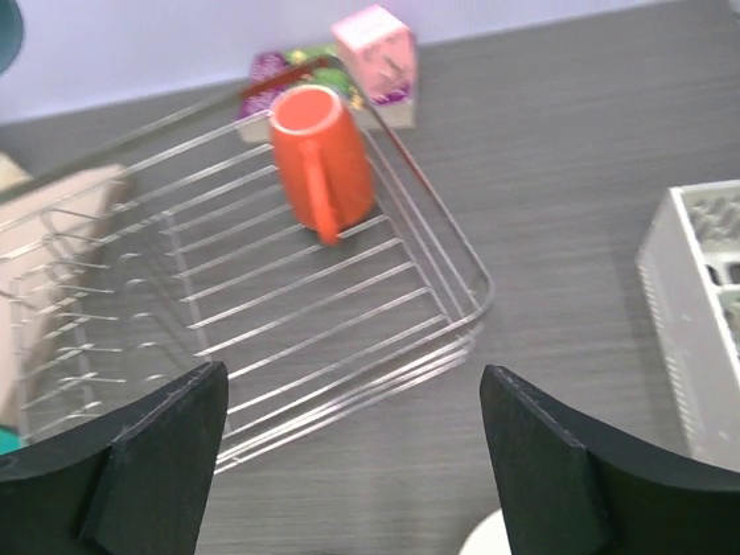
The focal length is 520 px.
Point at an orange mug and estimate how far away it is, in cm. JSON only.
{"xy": [323, 164], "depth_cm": 40.5}
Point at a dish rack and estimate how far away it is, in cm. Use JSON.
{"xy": [198, 270], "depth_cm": 51.9}
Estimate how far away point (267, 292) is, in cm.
48.8
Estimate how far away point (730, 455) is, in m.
0.30
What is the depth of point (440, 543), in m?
0.35
